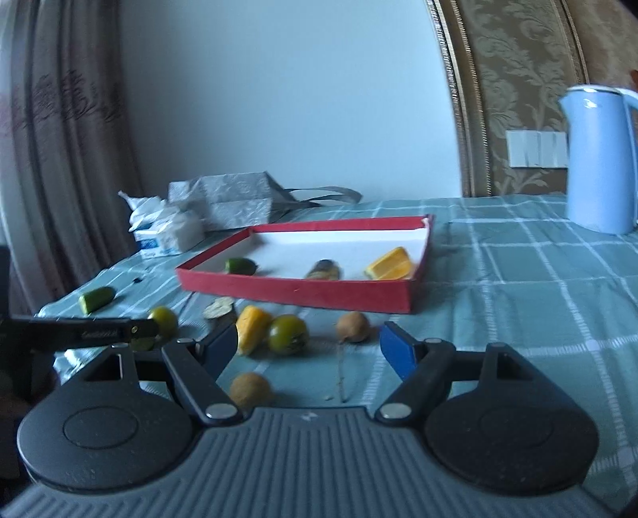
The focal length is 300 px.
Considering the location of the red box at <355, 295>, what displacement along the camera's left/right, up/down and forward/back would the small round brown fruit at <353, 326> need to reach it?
right by 7 mm, up by 19 mm, forward by 38 mm
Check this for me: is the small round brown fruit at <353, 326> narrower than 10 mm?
no
